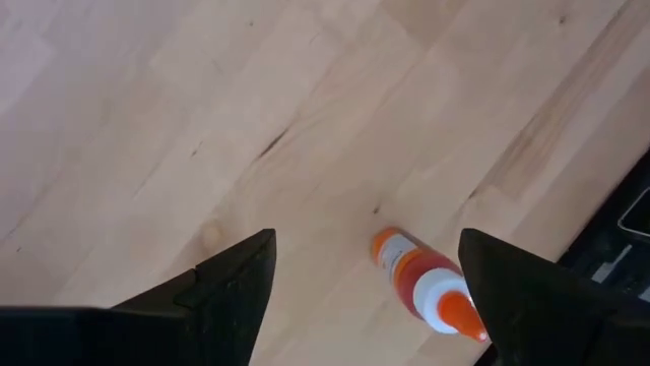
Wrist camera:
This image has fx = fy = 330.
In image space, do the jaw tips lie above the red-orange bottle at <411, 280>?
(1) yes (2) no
(1)
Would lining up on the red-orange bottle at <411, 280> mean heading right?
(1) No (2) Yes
(2)
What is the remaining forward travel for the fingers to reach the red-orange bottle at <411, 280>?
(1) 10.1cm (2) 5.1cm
(2)
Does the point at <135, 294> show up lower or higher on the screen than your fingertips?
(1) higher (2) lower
(2)
